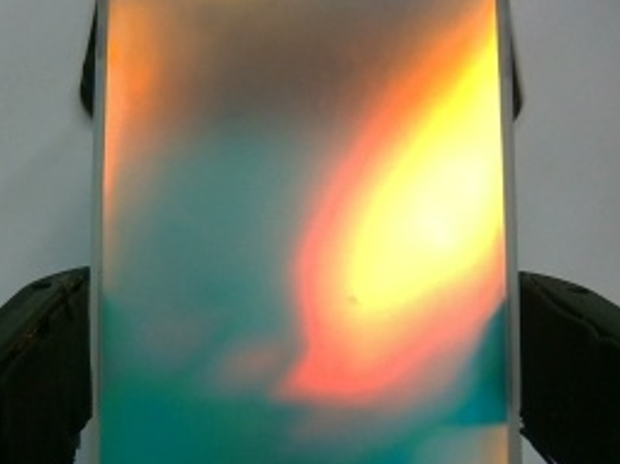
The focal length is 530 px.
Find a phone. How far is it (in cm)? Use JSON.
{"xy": [303, 284], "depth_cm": 8.2}
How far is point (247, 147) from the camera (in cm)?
8.2
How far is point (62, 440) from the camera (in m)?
0.078
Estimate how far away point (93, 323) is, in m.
0.082
